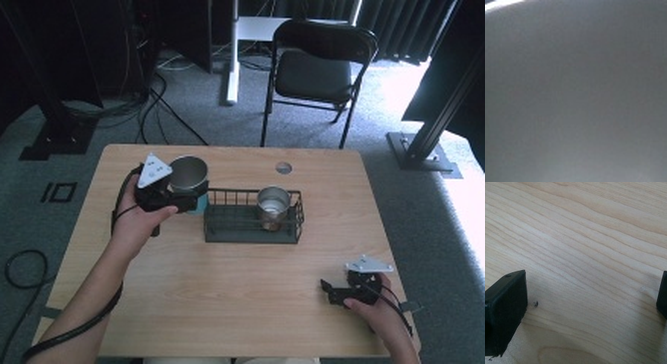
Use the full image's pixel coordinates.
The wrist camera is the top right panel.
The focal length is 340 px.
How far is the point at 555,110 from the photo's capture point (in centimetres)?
13.0

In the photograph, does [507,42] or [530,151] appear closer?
[507,42]

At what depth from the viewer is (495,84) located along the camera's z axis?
10.1cm

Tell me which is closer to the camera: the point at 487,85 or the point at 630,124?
the point at 487,85

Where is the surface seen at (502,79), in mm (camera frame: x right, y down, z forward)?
(-23, -4, 104)

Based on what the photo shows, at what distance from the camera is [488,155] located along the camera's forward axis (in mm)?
102

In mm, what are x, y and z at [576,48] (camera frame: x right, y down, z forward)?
(0, -16, 122)

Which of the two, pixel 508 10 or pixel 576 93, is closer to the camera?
pixel 508 10

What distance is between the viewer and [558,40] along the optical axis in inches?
4.59

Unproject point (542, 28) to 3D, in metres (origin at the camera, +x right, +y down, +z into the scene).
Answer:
(-0.011, -0.021, 0.111)

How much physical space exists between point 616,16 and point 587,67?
0.87 inches

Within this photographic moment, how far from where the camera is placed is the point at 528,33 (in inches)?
4.24

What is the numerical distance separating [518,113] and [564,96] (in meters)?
0.021

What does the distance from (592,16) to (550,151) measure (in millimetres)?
56

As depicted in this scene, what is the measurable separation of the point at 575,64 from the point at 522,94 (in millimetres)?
23

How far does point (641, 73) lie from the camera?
0.125 m

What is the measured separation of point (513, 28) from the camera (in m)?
0.102

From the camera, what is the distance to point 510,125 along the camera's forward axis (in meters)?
0.114

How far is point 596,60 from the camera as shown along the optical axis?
0.126 m
